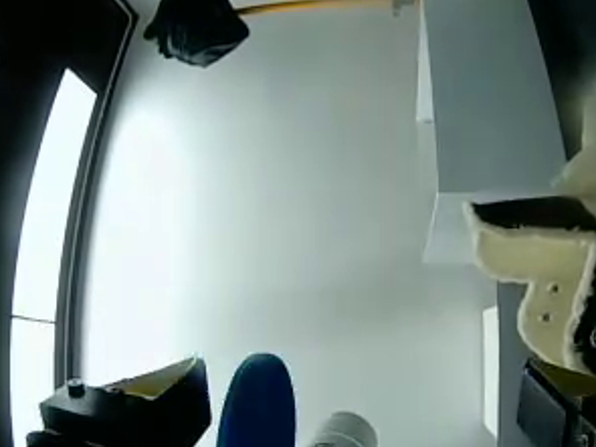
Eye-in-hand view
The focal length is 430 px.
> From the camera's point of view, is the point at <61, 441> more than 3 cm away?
Yes
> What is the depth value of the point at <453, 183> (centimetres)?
Approximately 39.2 cm
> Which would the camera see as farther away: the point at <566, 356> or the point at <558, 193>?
The point at <558, 193>
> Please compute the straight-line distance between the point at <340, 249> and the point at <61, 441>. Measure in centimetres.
Approximately 164.5 cm
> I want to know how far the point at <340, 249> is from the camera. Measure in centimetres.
Approximately 170.4 cm
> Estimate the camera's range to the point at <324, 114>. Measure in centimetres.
Approximately 188.2 cm
